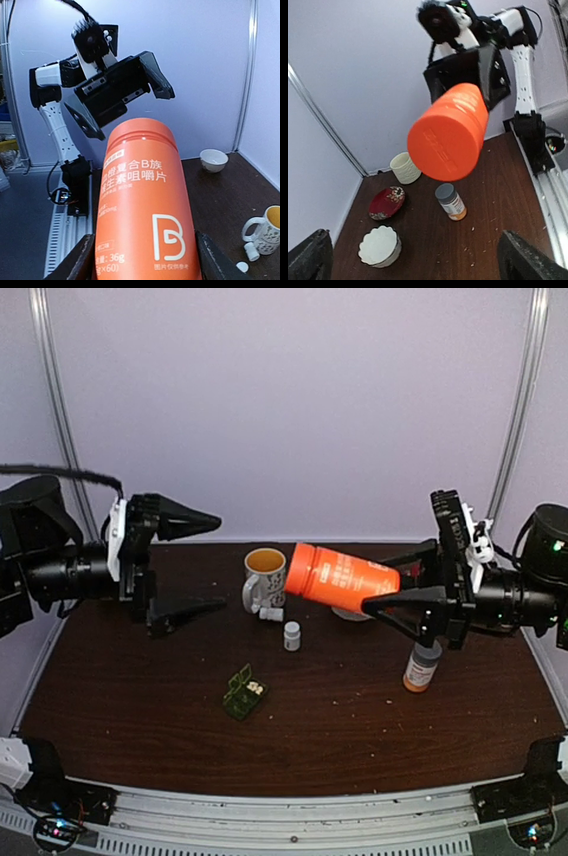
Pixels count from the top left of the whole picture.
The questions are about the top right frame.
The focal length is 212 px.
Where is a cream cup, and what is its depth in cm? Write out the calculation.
Location: (405, 167)
Edges: (395, 155), (413, 181)
Span in pixels = √((413 − 395)² + (181 − 155)²) = 32 px
Real span ≈ 12.1 cm
Distance from the camera = focal length × real span ÷ span in pixels = 212 × 12.1 ÷ 32 = 80.2 cm
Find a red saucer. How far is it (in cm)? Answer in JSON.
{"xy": [386, 202], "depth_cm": 72.6}
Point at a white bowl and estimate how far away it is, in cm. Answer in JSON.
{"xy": [379, 246], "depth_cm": 54.6}
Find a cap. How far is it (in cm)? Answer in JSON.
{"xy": [448, 137], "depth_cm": 13.6}
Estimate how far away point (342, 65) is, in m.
0.770
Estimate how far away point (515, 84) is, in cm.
68.6
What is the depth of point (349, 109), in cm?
87.5
